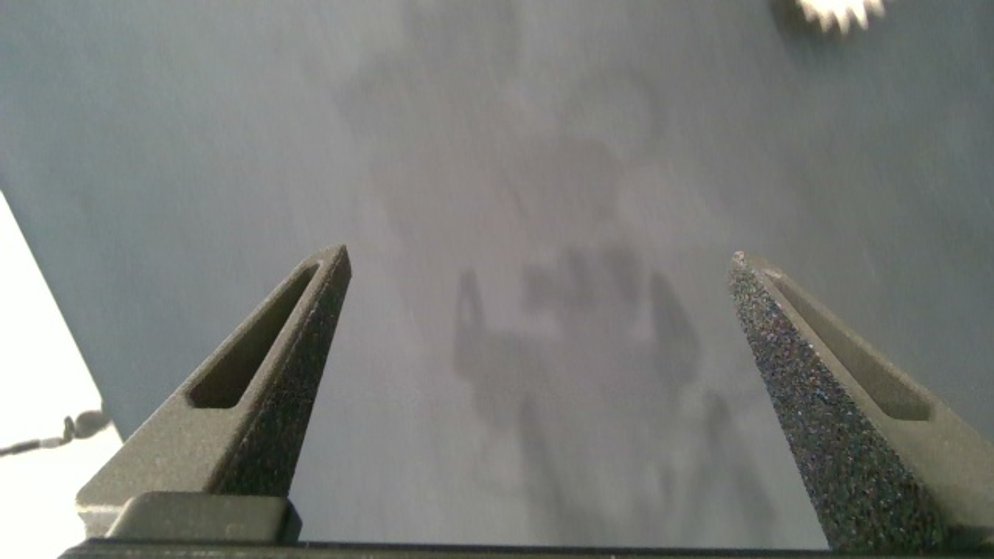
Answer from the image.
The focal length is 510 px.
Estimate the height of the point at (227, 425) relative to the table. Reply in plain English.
It's 212 mm up.
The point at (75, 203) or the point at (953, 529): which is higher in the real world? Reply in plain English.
The point at (953, 529) is higher.
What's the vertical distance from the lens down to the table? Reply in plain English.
It's 277 mm up.
